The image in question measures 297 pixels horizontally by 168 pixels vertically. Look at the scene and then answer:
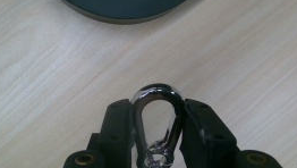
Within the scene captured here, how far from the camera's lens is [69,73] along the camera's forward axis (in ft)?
0.646

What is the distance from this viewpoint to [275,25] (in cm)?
22.2

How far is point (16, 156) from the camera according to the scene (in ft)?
0.641

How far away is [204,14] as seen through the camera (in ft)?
0.692

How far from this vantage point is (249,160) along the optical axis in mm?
69

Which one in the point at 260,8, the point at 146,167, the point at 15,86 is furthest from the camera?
the point at 260,8

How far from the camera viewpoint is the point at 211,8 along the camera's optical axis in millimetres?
212

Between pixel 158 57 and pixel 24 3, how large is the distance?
0.112 meters

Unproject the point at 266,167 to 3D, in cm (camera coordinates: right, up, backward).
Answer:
(3.2, -2.3, -6.6)

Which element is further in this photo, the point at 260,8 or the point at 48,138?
the point at 260,8

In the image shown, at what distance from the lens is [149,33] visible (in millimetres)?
205

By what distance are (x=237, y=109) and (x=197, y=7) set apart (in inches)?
3.74

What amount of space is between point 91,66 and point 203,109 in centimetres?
12.8

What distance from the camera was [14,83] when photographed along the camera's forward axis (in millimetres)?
190

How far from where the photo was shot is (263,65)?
224 mm

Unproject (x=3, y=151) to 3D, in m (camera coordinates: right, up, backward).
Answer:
(-0.121, -0.056, -0.193)

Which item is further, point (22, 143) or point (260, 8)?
point (260, 8)

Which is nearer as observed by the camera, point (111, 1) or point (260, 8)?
point (111, 1)

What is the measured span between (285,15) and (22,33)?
0.219 m

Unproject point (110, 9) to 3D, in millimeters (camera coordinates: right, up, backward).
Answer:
(-30, 59, -198)

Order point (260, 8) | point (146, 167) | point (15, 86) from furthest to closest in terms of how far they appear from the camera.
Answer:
point (260, 8)
point (15, 86)
point (146, 167)

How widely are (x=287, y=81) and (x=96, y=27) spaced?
0.570 ft

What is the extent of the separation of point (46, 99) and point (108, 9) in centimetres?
8.8
